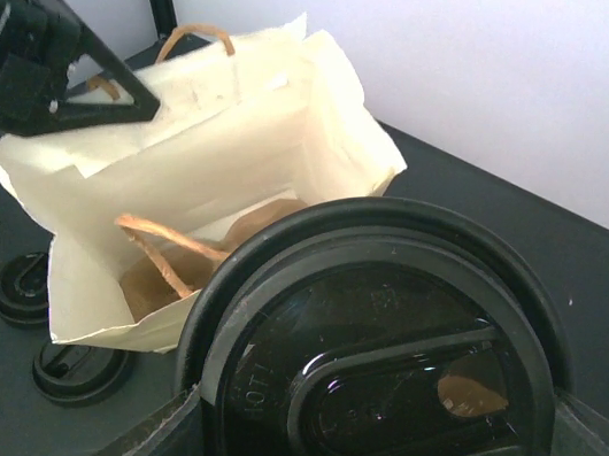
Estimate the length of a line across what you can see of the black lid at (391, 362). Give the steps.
Physical size ≈ 7.7 cm
Endpoints: (182, 362), (546, 362)
Size in pixels = 546 − 182 = 364 px
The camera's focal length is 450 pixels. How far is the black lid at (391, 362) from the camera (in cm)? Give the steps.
Depth = focal length × physical size / size in pixels = 450 × 7.7 / 364 = 9.5 cm
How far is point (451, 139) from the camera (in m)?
0.719
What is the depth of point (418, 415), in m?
0.095
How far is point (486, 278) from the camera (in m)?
0.090
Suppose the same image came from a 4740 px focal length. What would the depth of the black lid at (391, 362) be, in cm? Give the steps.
Depth = focal length × physical size / size in pixels = 4740 × 7.7 / 364 = 100.3 cm
